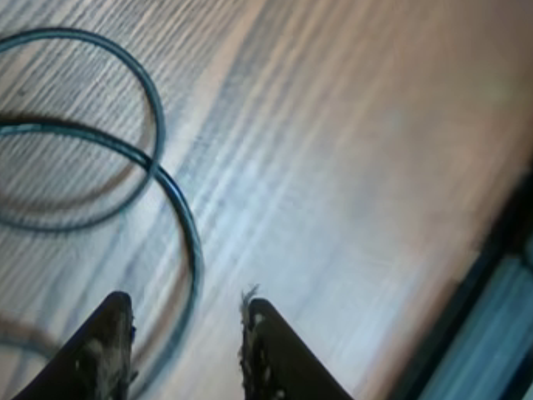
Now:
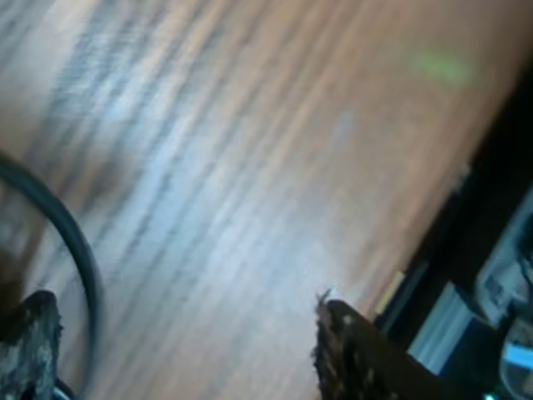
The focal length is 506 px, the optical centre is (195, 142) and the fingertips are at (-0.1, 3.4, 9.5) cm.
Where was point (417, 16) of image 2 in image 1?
[444, 49]
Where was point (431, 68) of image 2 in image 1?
[468, 88]
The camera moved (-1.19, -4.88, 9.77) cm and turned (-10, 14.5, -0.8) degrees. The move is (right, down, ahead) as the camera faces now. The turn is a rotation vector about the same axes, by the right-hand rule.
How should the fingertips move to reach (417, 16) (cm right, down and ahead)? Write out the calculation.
In image 1: (444, 49)
Lens distortion: small
Corrected for the turn = (444, 49) rotated by (10, -14.5, 0.8) degrees = (309, -32)
Disparity in x = 309 - 417 = -108 px
Pixels from centre = 309 - 195 = 114 px
Depth = (focal length · move right - pixels from centre · move ahead) / disparity = (506 · (-1.19) - 114 · 9.77) / (-108) = (-602.14 - 1113.78) / (-108) = -1715.92 / (-108) = 15.9 cm
Right of the camera = (x - centre x) · depth / focal length = (417 - 195) · 15.9 / 506 = 7.0 cm
Down from the camera = (y - centre y) · depth / focal length = (16 - 142) · 15.9 / 506 = -4.0 cm
From the fingertips = (right, down, depth) - fingertips = (7.0, -4.0, 15.9) - (-0.1, 3.4, 9.5) = (7.1, -7.4, 6.4) cm
Between the fingers? no
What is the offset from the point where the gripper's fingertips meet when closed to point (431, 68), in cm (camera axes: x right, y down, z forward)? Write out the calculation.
In image 1: (468, 88)
Lens distortion: small
Corrected for the turn = (468, 88) rotated by (10, -14.5, 0.8) degrees = (327, 8)
Disparity in x = 327 - 431 = -104 px
Pixels from centre = 327 - 195 = 132 px
Depth = (focal length · move right - pixels from centre · move ahead) / disparity = (506 · (-1.19) - 132 · 9.77) / (-104) = (-602.14 - 1289.64) / (-104) = -1891.78 / (-104) = 18.2 cm
Right of the camera = (x - centre x) · depth / focal length = (431 - 195) · 18.2 / 506 = 8.5 cm
Down from the camera = (y - centre y) · depth / focal length = (68 - 142) · 18.2 / 506 = -2.7 cm
From the fingertips = (right, down, depth) - fingertips = (8.5, -2.7, 18.2) - (-0.1, 3.4, 9.5) = (8.6, -6.1, 8.7) cm
Between the fingers? no
